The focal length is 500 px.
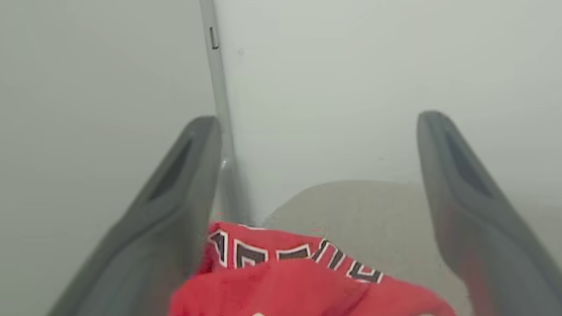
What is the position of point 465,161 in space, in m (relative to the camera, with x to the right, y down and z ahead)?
(0.033, 0.001, 0.085)

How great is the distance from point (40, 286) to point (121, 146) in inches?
7.33

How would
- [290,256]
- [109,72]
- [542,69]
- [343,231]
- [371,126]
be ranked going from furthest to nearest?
[371,126], [109,72], [542,69], [343,231], [290,256]

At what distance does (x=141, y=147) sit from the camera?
2.357ft

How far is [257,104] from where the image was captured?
82.4 cm

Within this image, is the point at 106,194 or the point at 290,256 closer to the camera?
the point at 290,256

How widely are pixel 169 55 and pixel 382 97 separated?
316mm

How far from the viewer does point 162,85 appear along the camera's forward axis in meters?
0.727

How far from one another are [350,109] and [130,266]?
0.677m

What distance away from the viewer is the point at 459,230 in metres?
0.077

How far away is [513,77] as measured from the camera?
591 millimetres

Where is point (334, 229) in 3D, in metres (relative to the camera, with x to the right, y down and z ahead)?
(0.052, 0.068, 0.482)

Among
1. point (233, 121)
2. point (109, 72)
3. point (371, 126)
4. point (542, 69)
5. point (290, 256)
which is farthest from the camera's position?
point (233, 121)

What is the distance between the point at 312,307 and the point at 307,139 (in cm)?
51.7

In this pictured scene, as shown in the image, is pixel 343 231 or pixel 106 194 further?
pixel 106 194

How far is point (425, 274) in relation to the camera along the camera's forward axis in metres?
0.401

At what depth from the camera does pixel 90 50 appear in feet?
2.013

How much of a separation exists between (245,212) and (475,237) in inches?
34.87

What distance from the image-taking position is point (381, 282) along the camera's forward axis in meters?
0.340

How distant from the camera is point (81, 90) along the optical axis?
613 mm

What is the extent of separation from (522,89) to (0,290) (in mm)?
645

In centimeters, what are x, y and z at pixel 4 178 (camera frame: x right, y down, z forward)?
(-28.9, 1.9, 55.8)
